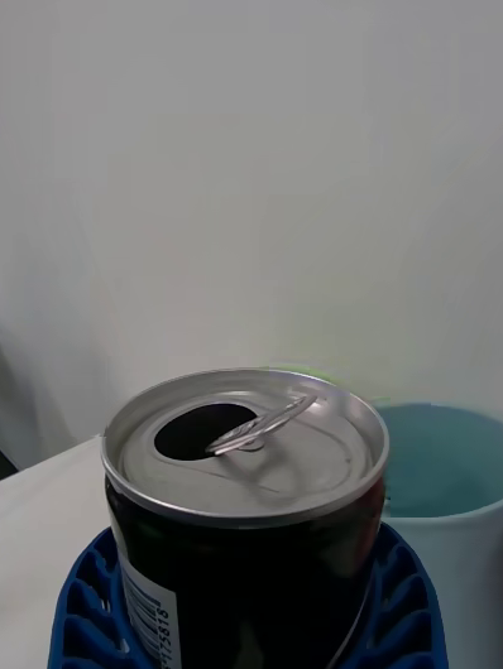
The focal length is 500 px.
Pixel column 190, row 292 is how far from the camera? Approx. 0.716 metres.
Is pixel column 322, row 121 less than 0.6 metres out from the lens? Yes.
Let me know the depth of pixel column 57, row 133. Approx. 0.870 metres.
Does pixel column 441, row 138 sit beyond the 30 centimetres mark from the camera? Yes.
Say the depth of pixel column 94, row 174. Approx. 0.817 metres.
